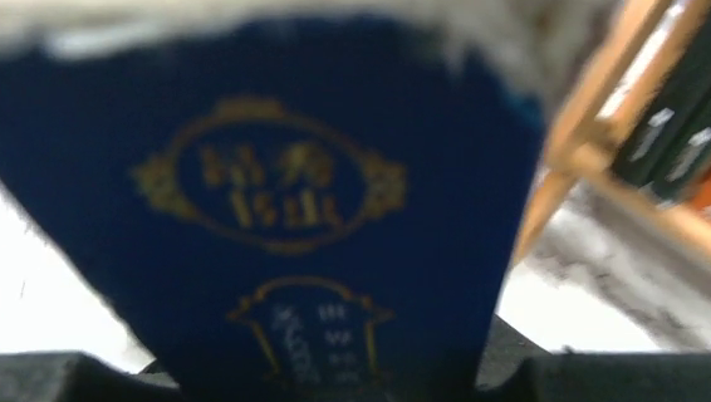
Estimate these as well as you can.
How far into the scene is point 645,250, counting from the camera? Answer: 0.310 metres
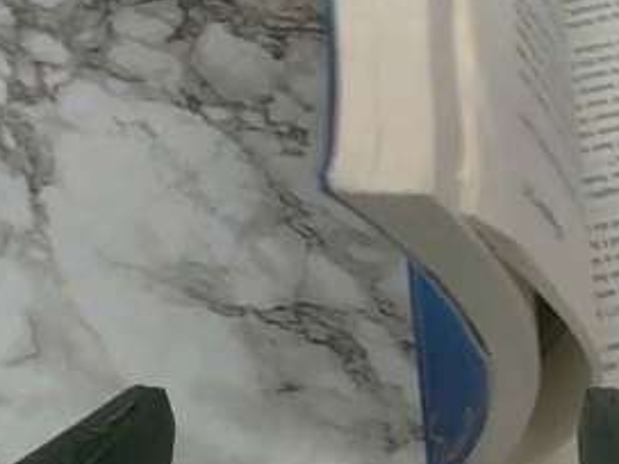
How far into the scene is point 19,169, counting from the camera? Answer: 0.352 metres
